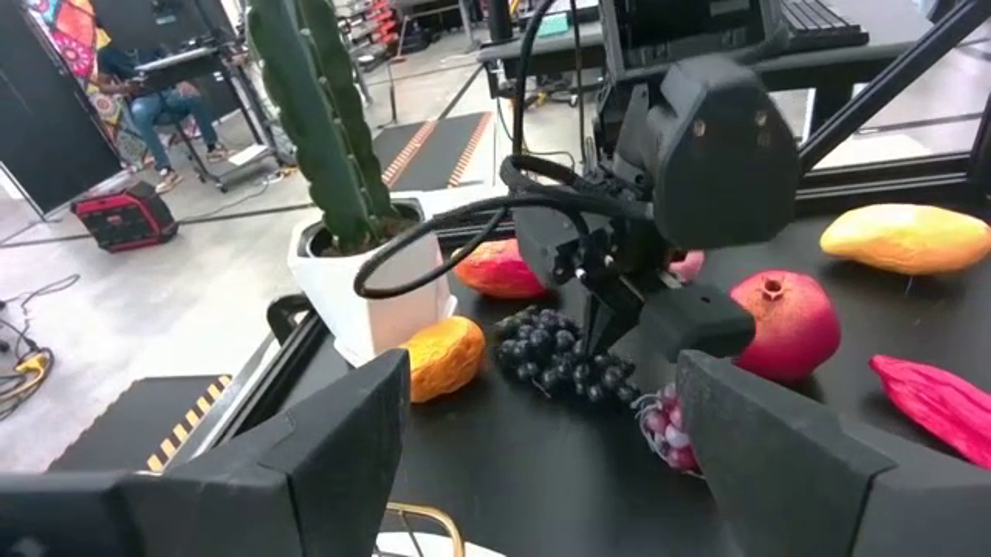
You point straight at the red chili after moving 273 mm to the right and 126 mm down.
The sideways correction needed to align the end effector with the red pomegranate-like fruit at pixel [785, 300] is 187 mm to the right.
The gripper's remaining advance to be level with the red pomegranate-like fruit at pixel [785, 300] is 225 mm.
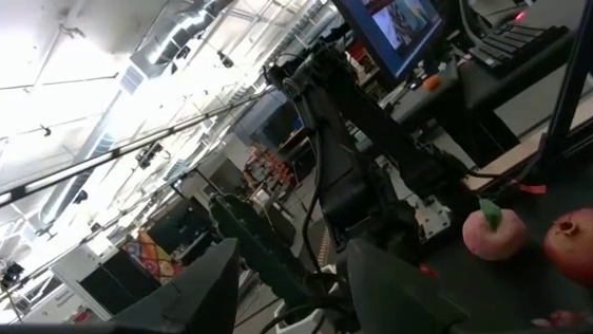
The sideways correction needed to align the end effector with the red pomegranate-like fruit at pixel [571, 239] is 292 mm to the right.
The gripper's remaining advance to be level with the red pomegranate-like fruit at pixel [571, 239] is 203 mm.
